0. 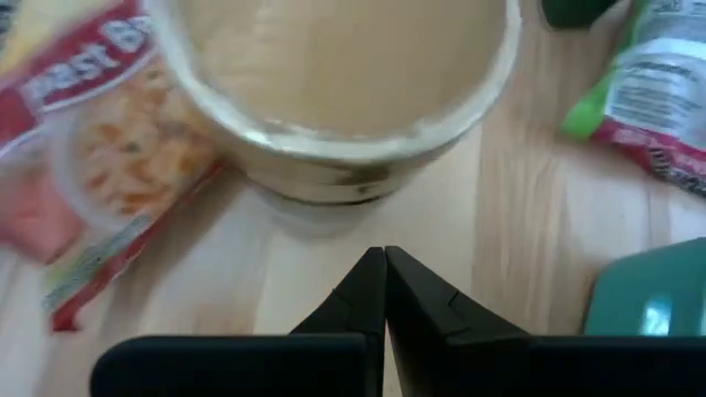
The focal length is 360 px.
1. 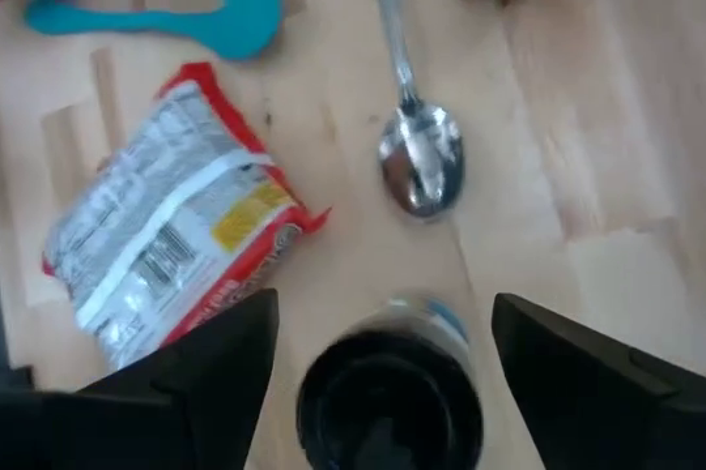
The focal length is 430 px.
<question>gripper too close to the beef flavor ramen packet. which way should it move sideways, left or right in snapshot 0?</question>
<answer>Right</answer>
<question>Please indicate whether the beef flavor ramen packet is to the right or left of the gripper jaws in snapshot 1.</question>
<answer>Left</answer>
